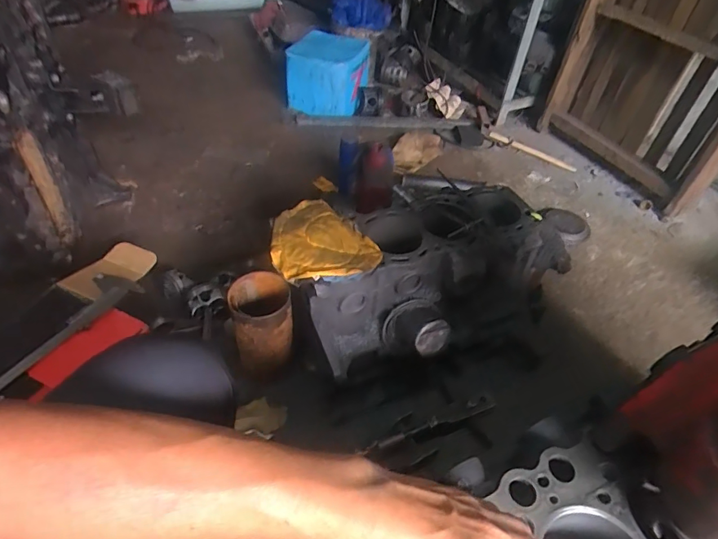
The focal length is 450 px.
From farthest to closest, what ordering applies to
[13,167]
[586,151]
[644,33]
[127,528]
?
[586,151] > [644,33] > [13,167] > [127,528]

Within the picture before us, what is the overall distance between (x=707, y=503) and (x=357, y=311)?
45.7cm

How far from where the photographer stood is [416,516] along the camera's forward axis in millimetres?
300

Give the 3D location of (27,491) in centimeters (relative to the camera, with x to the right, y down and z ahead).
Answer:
(-18.3, 12.2, 24.9)

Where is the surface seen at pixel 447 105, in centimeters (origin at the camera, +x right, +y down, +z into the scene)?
(28.1, -52.1, 143.1)

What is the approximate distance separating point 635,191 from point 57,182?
142.5 centimetres

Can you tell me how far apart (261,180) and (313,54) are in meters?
0.394

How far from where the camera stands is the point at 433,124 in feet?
4.547

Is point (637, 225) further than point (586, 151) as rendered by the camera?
No

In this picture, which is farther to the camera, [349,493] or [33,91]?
[33,91]

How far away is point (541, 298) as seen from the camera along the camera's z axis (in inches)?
33.40

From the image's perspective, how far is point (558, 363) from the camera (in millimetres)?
843

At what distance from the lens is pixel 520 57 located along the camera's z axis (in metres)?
1.320

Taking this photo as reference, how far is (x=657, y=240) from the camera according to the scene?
3.673 ft

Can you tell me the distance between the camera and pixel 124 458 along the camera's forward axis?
0.270m

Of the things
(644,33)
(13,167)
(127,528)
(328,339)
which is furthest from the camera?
(644,33)

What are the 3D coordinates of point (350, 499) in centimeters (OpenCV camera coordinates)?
(-0.6, 15.1, 29.7)

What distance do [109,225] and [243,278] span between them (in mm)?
555

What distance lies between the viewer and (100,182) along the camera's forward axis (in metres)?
1.138

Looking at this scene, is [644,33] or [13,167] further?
[644,33]

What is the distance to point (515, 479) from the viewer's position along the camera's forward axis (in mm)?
422

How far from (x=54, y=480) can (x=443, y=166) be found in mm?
1195

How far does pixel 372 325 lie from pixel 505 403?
311mm
